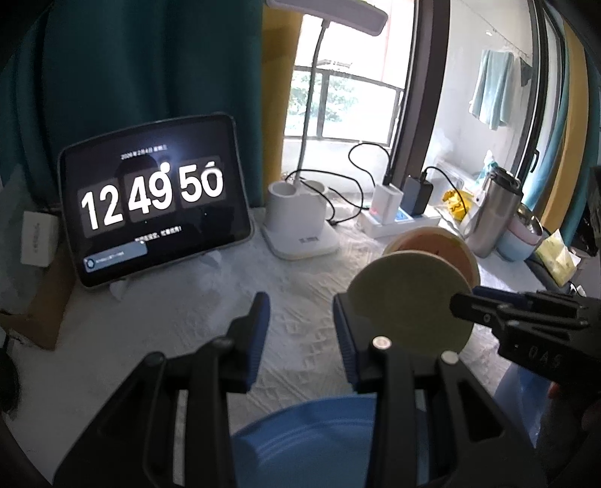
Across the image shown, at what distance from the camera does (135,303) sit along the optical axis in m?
0.21

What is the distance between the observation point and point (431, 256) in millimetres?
153

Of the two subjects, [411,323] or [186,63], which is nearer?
[411,323]

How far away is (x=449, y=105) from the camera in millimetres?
1672

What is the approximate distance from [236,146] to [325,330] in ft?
0.82

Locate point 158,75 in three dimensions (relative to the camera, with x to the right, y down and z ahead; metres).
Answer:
(-0.186, -0.221, 0.201)

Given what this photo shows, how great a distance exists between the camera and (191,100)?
23.3 centimetres

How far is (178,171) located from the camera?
243mm

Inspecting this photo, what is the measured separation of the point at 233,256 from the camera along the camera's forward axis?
291 mm

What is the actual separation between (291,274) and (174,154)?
0.21 meters

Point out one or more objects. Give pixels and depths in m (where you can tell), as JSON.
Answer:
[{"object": "pale green bowl", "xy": [409, 300], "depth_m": 0.167}, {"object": "cardboard box", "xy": [41, 296]}, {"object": "blue plate", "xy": [311, 442]}, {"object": "tablet clock", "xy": [154, 198], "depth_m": 0.230}]

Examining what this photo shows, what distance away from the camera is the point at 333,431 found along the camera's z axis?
125 mm

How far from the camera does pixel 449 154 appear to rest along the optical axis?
205.2cm

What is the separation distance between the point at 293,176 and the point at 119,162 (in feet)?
0.79

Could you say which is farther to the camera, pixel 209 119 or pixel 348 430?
pixel 209 119

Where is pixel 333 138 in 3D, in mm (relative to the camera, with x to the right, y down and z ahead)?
(310, -936, 1913)

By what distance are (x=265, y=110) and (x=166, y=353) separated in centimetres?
31.2

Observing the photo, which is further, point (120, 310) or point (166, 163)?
point (166, 163)
